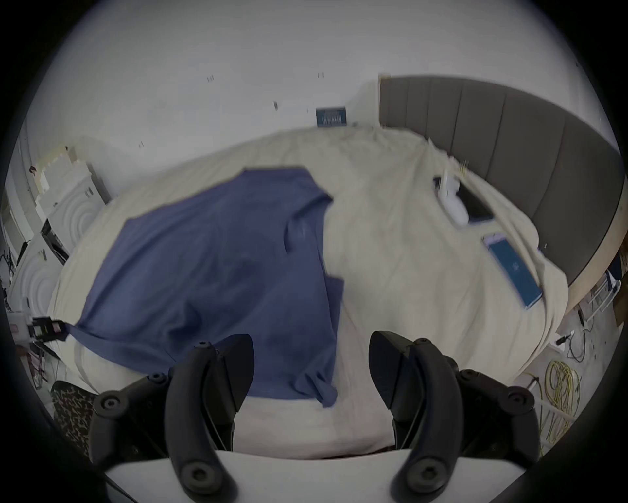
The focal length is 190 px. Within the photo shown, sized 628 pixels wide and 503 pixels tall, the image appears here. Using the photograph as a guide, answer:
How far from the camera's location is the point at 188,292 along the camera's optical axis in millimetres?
233

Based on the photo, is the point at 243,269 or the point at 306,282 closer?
the point at 306,282

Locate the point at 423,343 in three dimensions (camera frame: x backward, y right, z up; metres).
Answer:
(-0.072, 0.052, -0.044)

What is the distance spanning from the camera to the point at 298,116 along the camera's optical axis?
2.922ft

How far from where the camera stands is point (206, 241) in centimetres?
30.3

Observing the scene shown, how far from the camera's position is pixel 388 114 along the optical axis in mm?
710

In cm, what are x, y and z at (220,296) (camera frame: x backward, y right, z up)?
(-22.6, -12.6, -6.0)

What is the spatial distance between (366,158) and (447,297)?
1.365 feet

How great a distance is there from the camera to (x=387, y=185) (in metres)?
0.354

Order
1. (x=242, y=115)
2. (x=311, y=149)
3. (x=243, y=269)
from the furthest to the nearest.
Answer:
(x=242, y=115), (x=311, y=149), (x=243, y=269)

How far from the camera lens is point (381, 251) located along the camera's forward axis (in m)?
0.250

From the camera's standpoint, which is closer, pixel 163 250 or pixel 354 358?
pixel 354 358

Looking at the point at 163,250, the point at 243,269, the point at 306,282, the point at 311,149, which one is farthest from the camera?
the point at 311,149

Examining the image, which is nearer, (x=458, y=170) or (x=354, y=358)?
(x=354, y=358)

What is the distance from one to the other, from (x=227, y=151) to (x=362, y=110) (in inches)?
31.78

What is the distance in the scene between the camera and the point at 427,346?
0.069 metres

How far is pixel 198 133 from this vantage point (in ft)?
2.763

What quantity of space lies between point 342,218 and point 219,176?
1.486ft

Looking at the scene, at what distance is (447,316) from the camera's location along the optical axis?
174 mm

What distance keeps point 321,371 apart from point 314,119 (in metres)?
1.168

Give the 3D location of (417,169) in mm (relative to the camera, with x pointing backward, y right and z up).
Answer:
(-387, 256, 206)

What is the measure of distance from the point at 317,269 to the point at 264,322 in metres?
0.093

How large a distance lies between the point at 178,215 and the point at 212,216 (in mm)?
130
